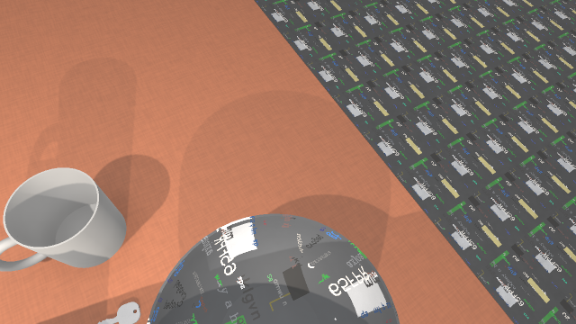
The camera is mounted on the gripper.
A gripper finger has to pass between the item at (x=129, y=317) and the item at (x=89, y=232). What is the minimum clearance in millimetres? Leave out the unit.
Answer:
57
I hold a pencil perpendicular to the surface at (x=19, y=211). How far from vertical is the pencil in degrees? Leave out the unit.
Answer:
89
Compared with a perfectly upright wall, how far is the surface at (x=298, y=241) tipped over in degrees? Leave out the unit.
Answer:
24
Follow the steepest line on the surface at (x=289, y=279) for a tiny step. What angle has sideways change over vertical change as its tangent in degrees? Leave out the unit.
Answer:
51
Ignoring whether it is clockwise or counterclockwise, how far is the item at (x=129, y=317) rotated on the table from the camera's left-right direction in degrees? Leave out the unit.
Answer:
22
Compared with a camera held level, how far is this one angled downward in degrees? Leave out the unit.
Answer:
60
